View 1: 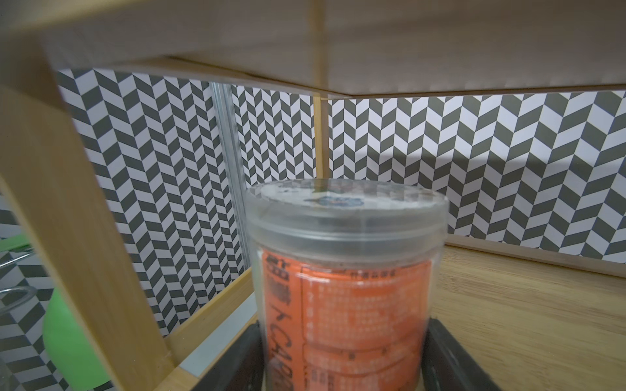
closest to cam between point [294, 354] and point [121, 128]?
Point [294, 354].
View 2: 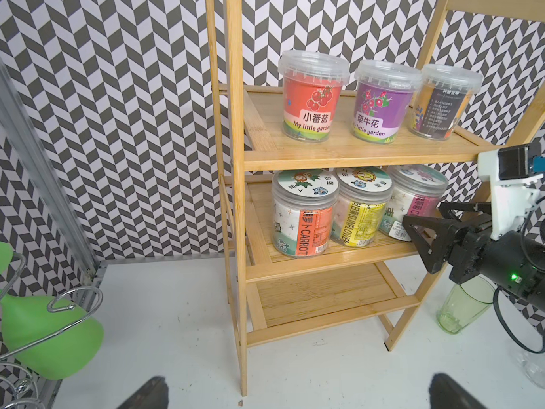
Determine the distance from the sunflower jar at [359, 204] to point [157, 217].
536 mm.
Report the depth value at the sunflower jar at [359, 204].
329 mm.
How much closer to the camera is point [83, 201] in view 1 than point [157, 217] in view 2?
605 mm.
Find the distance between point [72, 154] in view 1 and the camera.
77 mm.
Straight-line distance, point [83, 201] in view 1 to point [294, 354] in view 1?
93 mm.
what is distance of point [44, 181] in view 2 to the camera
581 mm.
